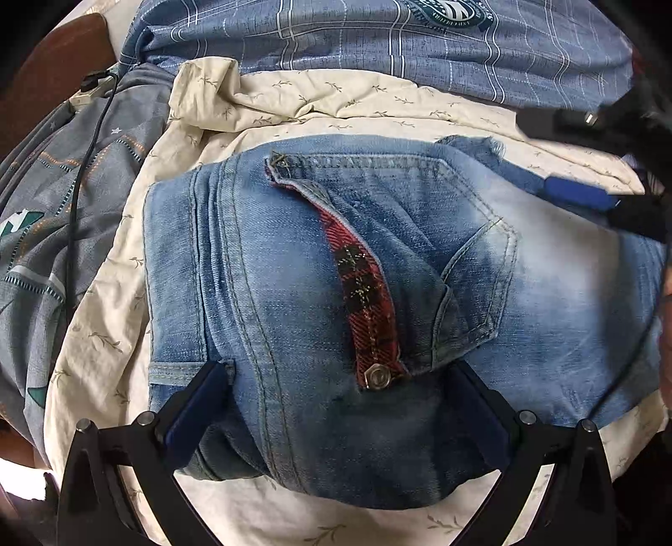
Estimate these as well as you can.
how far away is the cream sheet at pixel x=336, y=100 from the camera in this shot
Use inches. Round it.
Around 10 inches.
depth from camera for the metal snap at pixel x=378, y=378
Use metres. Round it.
About 0.09 metres from the camera.
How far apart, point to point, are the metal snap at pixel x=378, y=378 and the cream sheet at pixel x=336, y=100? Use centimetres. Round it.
Just about 32 centimetres.
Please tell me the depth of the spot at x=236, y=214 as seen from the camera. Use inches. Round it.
Looks like 4 inches.
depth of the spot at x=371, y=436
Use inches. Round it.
Close to 3 inches.
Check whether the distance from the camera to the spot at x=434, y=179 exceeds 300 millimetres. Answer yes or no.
no
